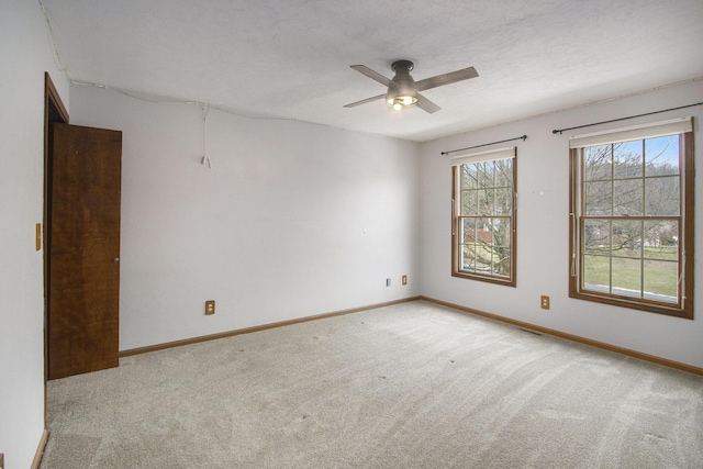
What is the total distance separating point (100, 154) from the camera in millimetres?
2809

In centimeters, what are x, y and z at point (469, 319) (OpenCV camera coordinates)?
(145, 104, 433)

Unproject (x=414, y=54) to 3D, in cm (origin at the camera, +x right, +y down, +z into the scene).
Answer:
(44, -125, 245)

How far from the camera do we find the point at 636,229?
10.7 ft

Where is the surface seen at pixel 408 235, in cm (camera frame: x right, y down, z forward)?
(83, 2, 519)

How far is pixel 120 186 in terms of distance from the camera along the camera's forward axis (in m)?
2.88

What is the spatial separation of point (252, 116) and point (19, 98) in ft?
7.91

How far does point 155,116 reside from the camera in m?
3.27

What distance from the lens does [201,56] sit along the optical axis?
2.50 m

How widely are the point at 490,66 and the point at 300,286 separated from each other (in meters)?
2.94

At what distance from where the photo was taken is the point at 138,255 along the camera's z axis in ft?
10.5

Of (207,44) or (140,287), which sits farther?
(140,287)

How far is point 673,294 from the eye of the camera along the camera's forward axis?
10.1 ft

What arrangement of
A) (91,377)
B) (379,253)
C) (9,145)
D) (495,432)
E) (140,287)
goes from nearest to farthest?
(9,145) → (495,432) → (91,377) → (140,287) → (379,253)

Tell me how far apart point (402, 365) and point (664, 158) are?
2914mm

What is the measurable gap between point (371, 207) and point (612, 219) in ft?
8.69

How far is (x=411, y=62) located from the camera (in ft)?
8.37

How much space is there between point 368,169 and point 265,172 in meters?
1.47

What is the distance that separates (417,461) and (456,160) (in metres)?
3.78

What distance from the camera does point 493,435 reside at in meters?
2.02

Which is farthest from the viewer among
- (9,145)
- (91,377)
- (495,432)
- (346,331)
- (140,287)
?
(346,331)

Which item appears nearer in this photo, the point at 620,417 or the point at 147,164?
the point at 620,417
